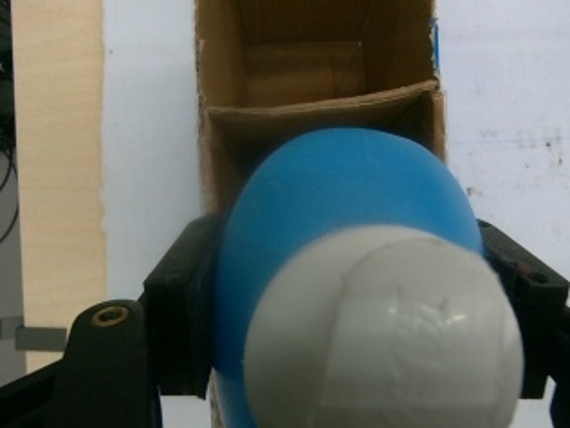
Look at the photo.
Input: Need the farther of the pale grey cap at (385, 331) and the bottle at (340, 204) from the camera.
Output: the bottle
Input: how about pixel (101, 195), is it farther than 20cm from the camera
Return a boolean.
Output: true
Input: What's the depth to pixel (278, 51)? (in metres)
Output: about 0.32m
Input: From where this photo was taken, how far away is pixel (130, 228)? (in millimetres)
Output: about 338mm
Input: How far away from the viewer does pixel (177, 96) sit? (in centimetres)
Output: about 33cm
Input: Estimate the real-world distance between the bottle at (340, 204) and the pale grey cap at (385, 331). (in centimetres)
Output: about 3cm
